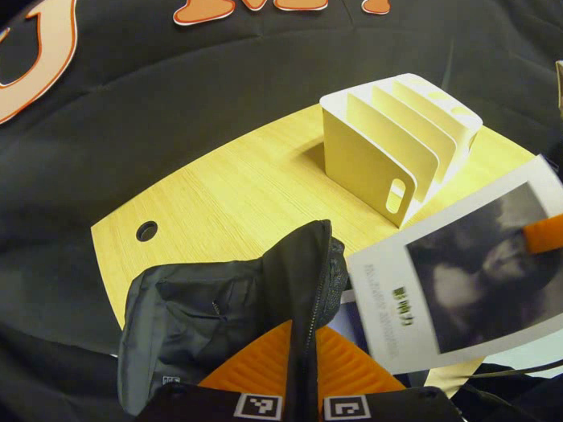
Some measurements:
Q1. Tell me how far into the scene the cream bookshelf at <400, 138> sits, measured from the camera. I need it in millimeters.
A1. About 422 millimeters from the camera.

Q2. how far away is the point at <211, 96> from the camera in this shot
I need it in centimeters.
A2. It's roughly 52.4 centimeters from the lens.

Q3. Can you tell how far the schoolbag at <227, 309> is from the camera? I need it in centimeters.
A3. 32.8 centimeters.

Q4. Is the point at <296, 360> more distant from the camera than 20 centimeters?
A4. no

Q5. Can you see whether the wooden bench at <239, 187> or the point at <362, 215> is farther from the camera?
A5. The wooden bench at <239, 187> is the farther one.

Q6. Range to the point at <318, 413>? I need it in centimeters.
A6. Its depth is about 5.9 centimeters.

